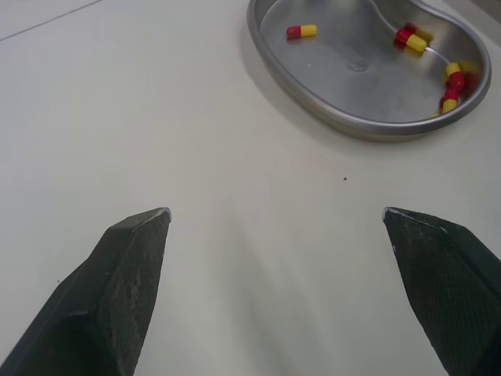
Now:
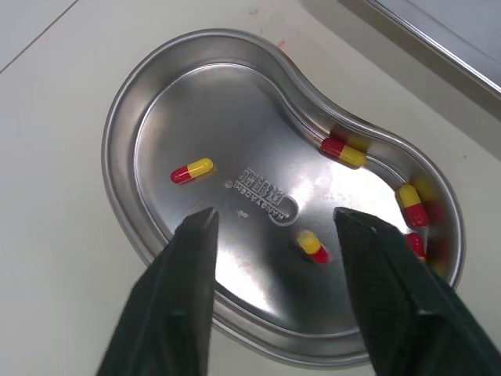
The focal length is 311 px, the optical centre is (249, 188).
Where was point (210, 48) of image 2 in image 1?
out of view
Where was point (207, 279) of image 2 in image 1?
on the gripper
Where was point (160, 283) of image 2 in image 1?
on the gripper
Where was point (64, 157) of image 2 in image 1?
[209, 17]
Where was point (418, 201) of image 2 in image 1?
[459, 70]
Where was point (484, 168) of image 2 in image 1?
out of view
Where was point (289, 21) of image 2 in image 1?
out of view
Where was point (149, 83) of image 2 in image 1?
out of view
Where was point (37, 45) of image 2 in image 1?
out of view
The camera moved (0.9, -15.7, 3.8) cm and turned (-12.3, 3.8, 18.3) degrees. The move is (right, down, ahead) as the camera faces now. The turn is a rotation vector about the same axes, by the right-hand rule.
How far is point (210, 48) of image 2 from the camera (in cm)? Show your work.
Same point in image 1: out of view, so can't triangulate
Depth by eye ≈ 16.1 cm
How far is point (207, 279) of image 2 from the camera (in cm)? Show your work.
Same point in image 1: it moves with the camera, so can't triangulate
Depth by eye ≈ 8.2 cm
